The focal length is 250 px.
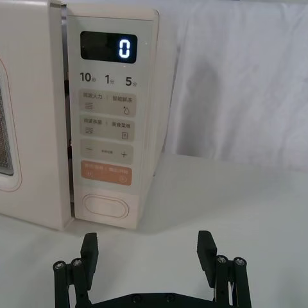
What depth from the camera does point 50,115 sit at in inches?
9.72

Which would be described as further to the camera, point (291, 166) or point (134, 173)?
point (291, 166)

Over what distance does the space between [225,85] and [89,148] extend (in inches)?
15.50

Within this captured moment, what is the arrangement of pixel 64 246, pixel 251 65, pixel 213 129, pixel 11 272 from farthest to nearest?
pixel 213 129 → pixel 251 65 → pixel 64 246 → pixel 11 272

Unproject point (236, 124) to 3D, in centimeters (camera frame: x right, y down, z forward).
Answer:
(18.9, -6.8, 59.2)

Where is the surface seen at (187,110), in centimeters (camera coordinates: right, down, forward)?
(7.6, -10.0, 59.5)

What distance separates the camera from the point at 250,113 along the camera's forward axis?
0.578 metres

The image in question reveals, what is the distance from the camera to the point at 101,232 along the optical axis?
0.320 metres

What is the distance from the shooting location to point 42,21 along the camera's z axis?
0.203m

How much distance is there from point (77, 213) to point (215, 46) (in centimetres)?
43.0

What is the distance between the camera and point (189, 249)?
0.314 metres

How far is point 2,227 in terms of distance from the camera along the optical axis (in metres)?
0.305

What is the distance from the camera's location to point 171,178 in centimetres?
46.0

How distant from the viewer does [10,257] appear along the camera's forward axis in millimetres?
268

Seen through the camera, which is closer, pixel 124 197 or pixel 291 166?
pixel 124 197

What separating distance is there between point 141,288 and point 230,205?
0.208 metres

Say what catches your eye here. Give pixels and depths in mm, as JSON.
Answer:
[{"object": "panel display", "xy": [125, 46], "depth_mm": 222}, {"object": "button", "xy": [106, 206], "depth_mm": 302}, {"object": "door", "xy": [33, 97], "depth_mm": 238}]

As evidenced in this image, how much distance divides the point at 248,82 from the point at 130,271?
1.490 feet
